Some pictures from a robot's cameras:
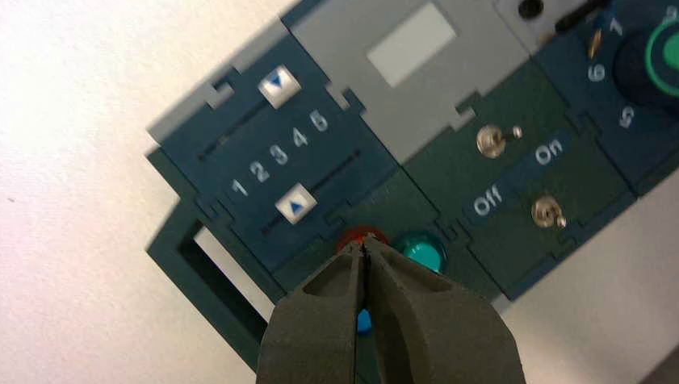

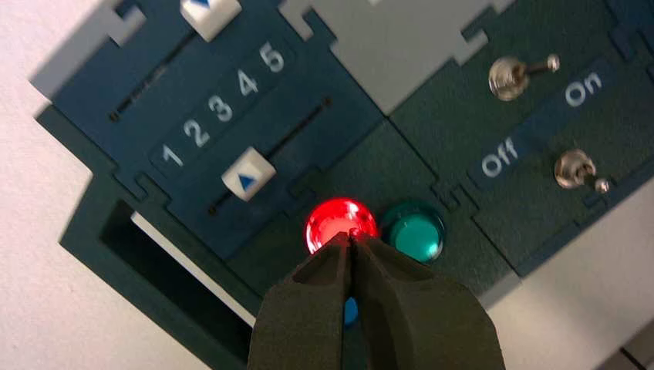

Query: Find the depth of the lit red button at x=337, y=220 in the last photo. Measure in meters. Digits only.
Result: 0.15
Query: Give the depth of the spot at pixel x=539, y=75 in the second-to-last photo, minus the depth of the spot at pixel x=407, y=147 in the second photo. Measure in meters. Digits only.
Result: 0.05
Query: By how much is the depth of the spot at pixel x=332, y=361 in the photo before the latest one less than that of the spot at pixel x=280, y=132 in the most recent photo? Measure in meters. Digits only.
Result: 0.07
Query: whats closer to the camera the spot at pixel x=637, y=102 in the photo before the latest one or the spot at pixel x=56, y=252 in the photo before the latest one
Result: spot at pixel x=637, y=102 in the photo before the latest one
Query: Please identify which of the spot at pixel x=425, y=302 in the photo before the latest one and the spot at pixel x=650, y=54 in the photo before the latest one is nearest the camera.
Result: spot at pixel x=425, y=302 in the photo before the latest one
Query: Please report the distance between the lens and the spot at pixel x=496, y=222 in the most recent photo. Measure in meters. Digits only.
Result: 0.16
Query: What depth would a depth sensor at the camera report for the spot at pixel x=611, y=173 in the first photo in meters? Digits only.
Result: 0.21
